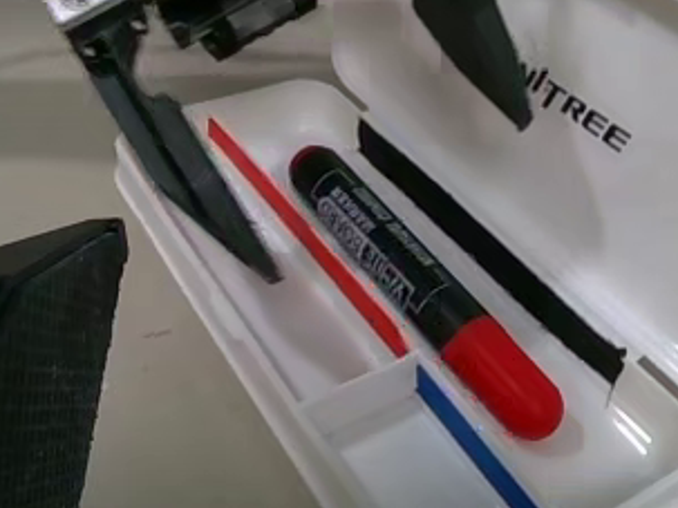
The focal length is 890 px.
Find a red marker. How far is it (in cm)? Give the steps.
Position in the image: (475, 347)
Edges: (402, 313), (449, 271)
Span in the image = sqrt((449 - 402)^2 + (313 - 271)^2) = 63 px
Real span: about 1.8 cm
Distance = focal length * real span / span in the image = 890 * 1.8 / 63 = 25.4 cm
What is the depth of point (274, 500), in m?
0.211
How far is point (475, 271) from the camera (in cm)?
27.4
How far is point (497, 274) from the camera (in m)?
0.269
